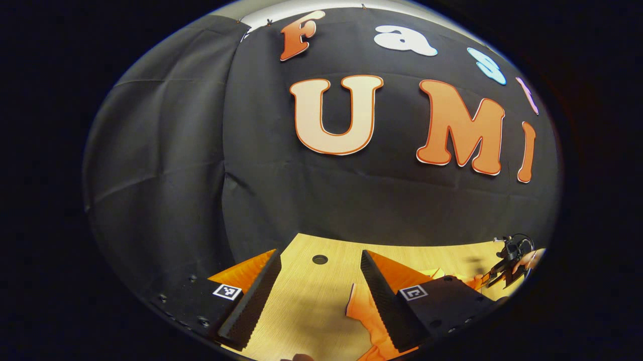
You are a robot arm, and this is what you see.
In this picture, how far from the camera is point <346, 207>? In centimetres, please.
Roughly 60.5 cm.

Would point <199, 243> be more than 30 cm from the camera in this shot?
Yep.

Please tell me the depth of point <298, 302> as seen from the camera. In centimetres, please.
Roughly 32.8 cm.

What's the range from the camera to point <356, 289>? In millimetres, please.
Roughly 373 mm.

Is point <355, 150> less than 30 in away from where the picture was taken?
Yep.

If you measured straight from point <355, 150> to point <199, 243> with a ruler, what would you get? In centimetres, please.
Roughly 70.6 cm.

